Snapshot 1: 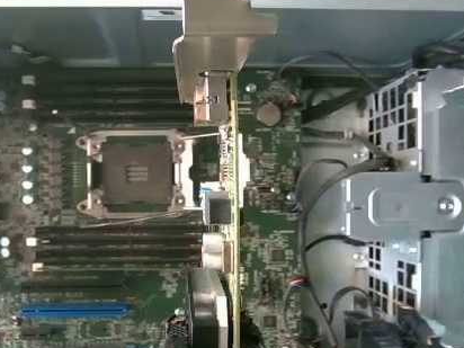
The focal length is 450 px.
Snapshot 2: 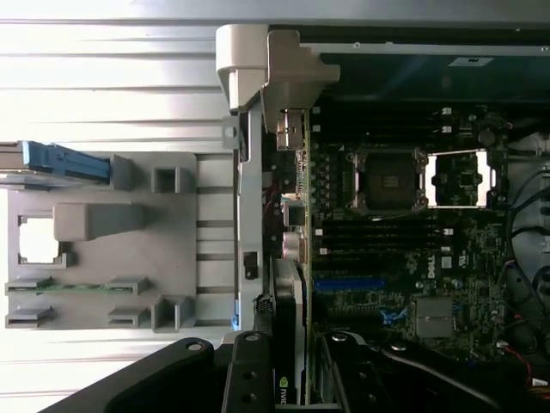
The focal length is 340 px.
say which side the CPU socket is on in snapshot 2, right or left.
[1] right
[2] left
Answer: [1] right
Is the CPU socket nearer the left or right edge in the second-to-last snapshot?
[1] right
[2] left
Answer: [2] left
